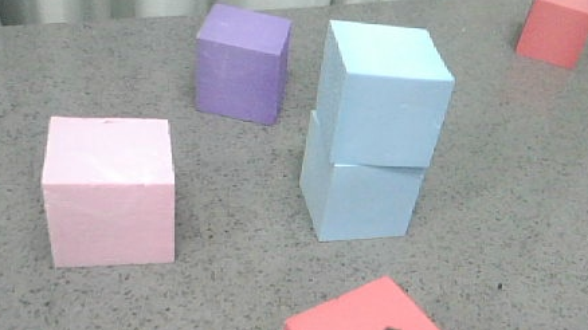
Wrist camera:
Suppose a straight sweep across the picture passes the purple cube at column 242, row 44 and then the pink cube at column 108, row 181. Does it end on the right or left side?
Left.
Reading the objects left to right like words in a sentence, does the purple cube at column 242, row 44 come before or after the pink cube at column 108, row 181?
After.
